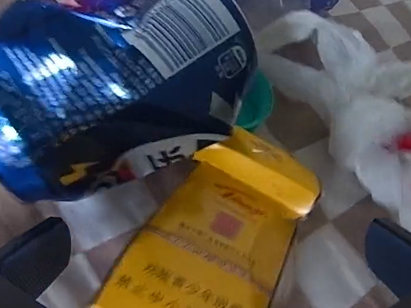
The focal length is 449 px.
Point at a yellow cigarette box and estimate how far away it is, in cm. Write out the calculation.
Position in the image: (212, 256)
Edge pixels: (154, 213), (275, 287)
Apparent size = sqrt((275 - 154)^2 + (287 - 213)^2) = 142 px
True size ≈ 5.0 cm
Distance from the camera = focal length * true size / apparent size = 449 * 5.0 / 142 = 15.8 cm
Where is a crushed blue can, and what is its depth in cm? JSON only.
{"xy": [105, 82], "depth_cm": 13.5}
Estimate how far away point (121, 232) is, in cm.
16.8
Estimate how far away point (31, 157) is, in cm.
12.6
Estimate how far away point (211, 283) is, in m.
0.139
